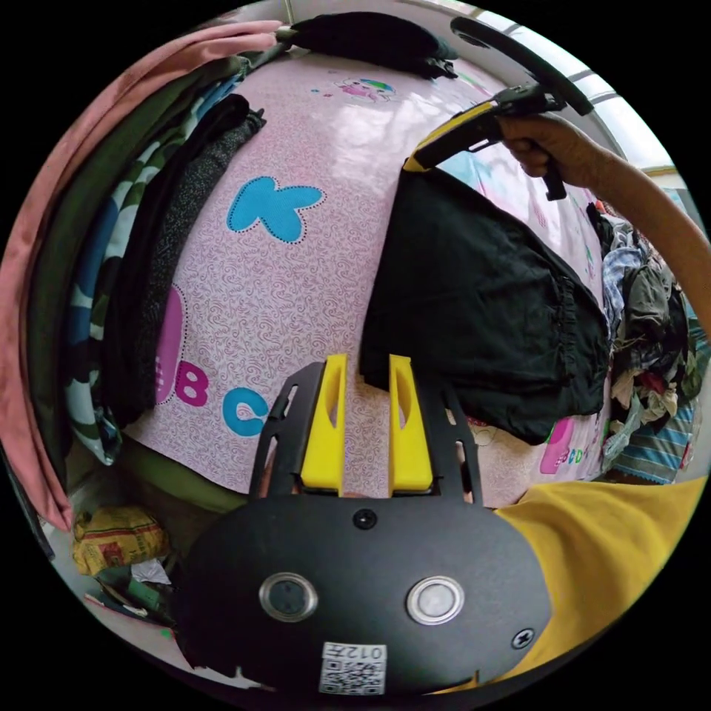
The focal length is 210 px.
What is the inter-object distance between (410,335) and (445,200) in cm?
23.6

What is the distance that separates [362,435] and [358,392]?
0.057m

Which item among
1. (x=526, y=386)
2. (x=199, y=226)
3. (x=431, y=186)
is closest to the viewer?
(x=199, y=226)

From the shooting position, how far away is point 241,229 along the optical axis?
216mm

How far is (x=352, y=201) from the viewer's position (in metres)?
0.243

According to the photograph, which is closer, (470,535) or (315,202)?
(470,535)

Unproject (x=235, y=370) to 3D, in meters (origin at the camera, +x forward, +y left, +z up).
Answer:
(0.224, 0.146, -0.011)

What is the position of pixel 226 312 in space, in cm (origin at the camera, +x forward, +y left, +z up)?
(21.9, 15.9, 5.9)

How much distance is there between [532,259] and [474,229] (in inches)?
6.20

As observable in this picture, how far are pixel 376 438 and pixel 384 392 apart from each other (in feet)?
0.201

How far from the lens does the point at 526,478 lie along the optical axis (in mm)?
343

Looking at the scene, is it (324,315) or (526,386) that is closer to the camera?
(324,315)

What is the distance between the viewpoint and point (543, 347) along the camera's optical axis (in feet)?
1.005

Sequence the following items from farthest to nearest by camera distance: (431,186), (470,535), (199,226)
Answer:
(431,186) > (199,226) > (470,535)

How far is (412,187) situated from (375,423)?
1.141 ft

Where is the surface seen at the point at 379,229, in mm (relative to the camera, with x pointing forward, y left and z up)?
(253, -29, 181)

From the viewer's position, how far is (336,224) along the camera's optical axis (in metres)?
0.241

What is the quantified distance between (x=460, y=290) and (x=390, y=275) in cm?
10.7

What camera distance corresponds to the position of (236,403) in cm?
22.4

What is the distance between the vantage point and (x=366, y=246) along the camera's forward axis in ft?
0.822

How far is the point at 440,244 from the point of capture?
25.9 centimetres

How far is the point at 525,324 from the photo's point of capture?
0.298m
